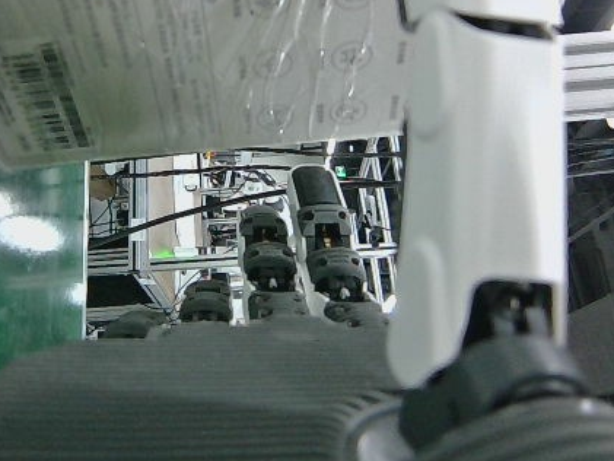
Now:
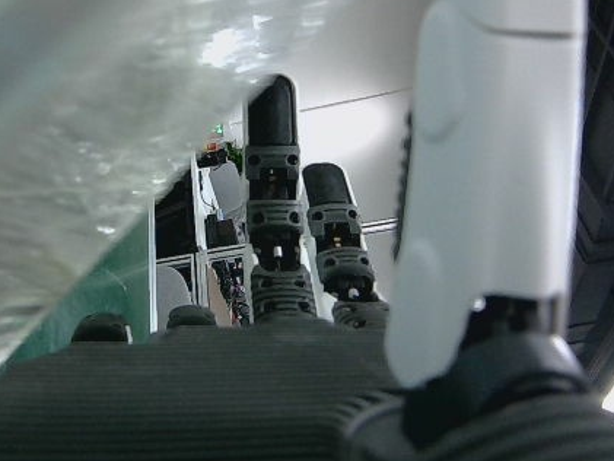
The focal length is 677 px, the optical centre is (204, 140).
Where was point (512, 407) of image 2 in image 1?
on the gripper
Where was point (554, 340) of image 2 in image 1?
on the gripper
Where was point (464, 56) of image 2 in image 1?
moved
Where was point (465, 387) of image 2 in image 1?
on the gripper
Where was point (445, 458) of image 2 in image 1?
on the gripper
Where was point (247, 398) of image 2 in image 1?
on the gripper
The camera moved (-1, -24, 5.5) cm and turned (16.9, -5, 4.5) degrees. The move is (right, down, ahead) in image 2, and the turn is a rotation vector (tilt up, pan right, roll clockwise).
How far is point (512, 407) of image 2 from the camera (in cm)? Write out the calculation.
In image 1: it moves with the camera, so can't triangulate
Estimated depth ~ 6.5 cm
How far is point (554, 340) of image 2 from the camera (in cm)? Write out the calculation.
In image 1: it moves with the camera, so can't triangulate
Estimated depth ~ 6.7 cm
